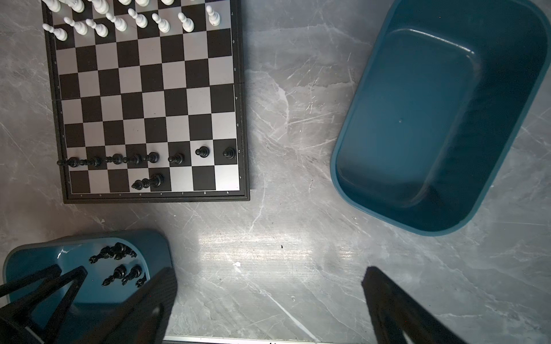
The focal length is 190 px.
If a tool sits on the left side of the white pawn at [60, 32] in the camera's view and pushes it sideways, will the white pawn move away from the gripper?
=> No.
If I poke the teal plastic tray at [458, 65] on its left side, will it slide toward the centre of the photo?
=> No.
